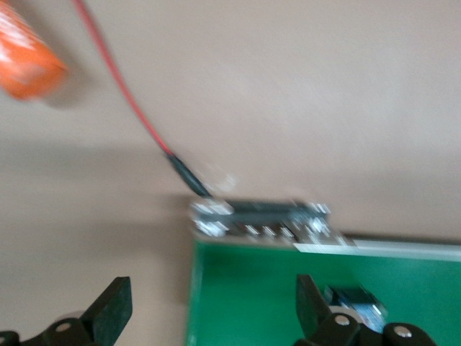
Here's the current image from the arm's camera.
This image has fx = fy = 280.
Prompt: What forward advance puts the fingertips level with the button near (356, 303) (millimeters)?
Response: 50 millimeters.

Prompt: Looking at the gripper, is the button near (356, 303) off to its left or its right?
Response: Right.

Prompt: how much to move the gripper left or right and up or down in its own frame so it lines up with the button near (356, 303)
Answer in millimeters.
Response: 108 millimeters right, 43 millimeters down.

